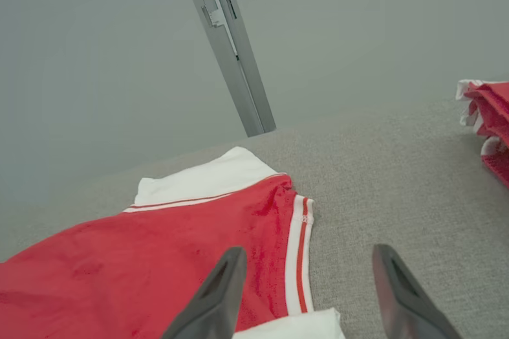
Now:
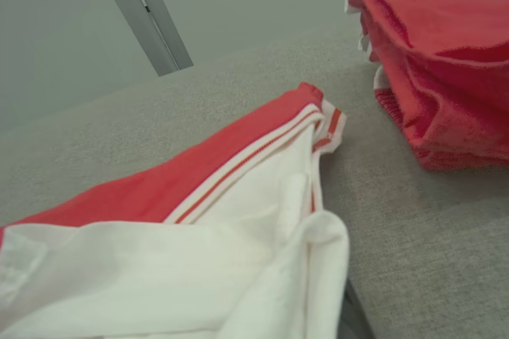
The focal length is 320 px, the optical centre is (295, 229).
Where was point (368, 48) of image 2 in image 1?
[476, 125]
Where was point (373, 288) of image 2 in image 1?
[508, 293]
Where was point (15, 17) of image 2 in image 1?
[138, 74]
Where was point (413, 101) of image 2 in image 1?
out of view
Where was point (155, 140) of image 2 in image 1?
[297, 182]
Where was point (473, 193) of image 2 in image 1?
out of view
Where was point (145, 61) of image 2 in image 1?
[236, 114]
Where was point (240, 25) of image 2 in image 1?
[319, 88]
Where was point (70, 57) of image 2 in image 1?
[174, 108]
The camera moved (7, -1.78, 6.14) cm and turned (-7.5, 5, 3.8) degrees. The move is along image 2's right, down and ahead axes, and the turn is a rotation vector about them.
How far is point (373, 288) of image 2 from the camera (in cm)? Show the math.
In image 1: (508, 293)
Lens distortion: small
Corrected for the turn = (508, 293) rotated by (7.5, -5, -3.8) degrees = (469, 236)
Shift in x = 469 − 373 = 96 px
Pixels from centre = 469 − 295 = 174 px
Depth = (focal length × move right − pixels from centre × move ahead) ÷ shift = (320 × 7 − 174 × 6.14) ÷ 96 = (2240 − 1068.36) ÷ 96 = 1171.64 ÷ 96 = 12.2 cm
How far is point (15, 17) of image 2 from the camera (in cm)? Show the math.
In image 1: (138, 74)
Lens distortion: too large to triangulate
Depth by eye ≈ 51.2 cm
